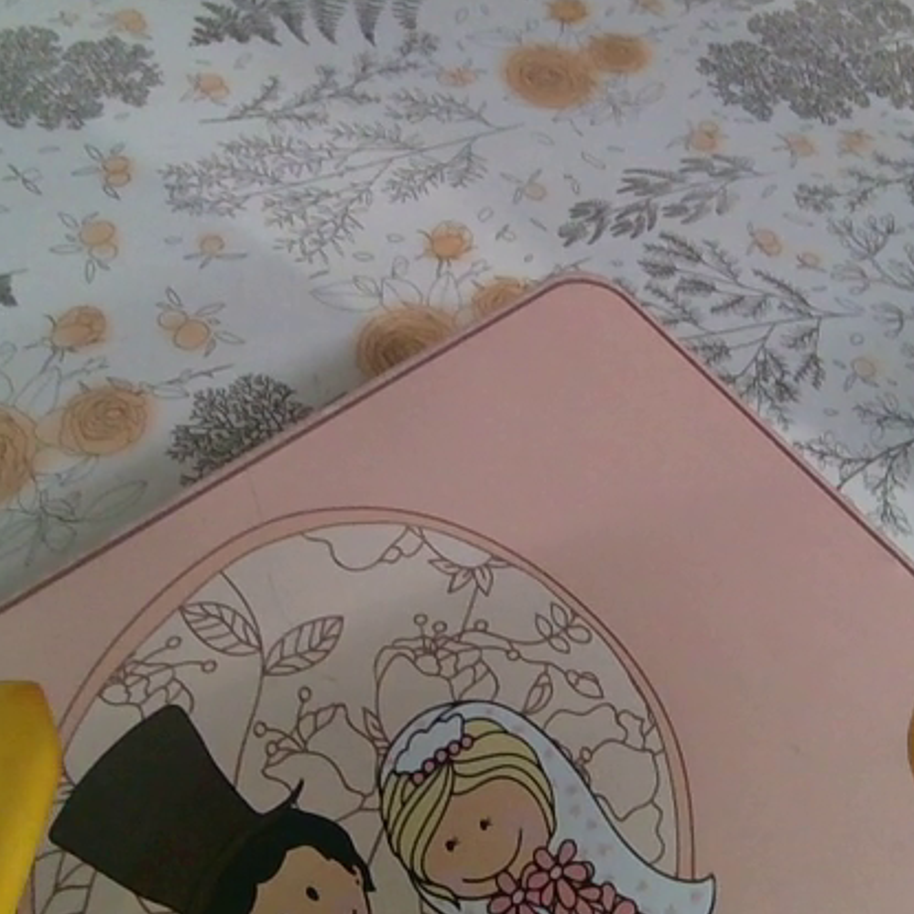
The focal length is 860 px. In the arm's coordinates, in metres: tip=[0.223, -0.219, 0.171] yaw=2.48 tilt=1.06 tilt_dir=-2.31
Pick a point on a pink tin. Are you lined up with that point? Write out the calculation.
Pink tin: pixel (679, 536)
Where the gripper would land if lowered vertically: (428, 823)
Offset right in the image ≈ 0.053 m
Offset up in the image ≈ 0.057 m
Image right, in the arm's axes = (cos(yaw), sin(yaw)) = (cos(2.48), sin(2.48)) = (-0.789, 0.614)
Image up, in the arm's axes = (-sin(yaw), cos(yaw)) = (-0.614, -0.789)
Move = offset right × image right + offset up × image up = 0.053 × (-0.789, 0.614) + 0.057 × (-0.614, -0.789) = (-0.077, -0.012) m
Target = tip + move = (0.223, -0.219) + (-0.077, -0.012) = (0.146, -0.231) m
Length of the move = √((-0.077)² + (-0.012)²) = 0.078 m
Lined up (within 0.02 m)? 0.078 ≥ 0.02, so no
